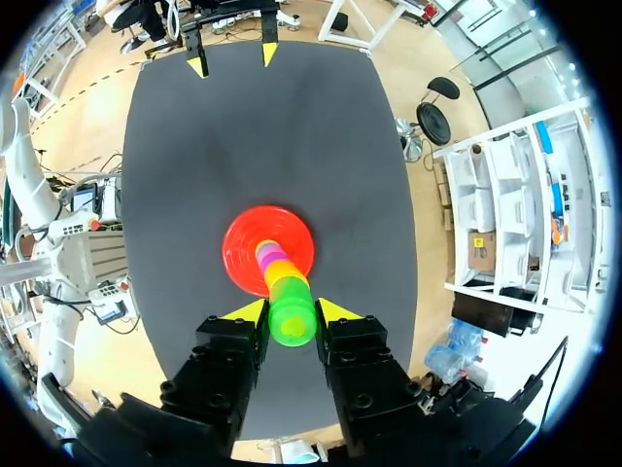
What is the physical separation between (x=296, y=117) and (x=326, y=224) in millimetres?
238

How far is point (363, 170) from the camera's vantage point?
0.423m

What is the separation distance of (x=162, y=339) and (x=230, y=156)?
1.415ft

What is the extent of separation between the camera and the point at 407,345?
45.0cm

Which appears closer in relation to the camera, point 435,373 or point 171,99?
point 171,99

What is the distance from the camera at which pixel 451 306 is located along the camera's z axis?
4.535ft

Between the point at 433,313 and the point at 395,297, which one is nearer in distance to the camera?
the point at 395,297

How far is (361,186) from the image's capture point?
16.58 inches

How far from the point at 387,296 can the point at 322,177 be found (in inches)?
12.16

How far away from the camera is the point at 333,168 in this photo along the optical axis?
41.0 centimetres

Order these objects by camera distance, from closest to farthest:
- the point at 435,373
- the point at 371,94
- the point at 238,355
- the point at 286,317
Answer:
1. the point at 238,355
2. the point at 286,317
3. the point at 371,94
4. the point at 435,373

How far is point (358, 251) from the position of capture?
0.419 m

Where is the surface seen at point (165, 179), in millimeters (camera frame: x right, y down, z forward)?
(-272, -97, 347)

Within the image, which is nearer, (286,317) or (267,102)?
(286,317)

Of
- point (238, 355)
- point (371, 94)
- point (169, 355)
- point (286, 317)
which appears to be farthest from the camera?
point (371, 94)

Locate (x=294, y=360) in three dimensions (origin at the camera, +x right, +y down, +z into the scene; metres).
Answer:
(-0.010, 0.298, 0.392)

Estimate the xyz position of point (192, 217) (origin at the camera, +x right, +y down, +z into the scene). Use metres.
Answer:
(-0.205, -0.019, 0.359)

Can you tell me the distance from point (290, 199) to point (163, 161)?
282 millimetres

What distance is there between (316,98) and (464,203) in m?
1.444

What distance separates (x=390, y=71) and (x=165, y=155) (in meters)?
1.853

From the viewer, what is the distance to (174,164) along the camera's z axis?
1.149 feet

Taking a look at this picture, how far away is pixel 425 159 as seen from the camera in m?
1.311

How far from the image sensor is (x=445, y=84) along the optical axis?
75.8cm
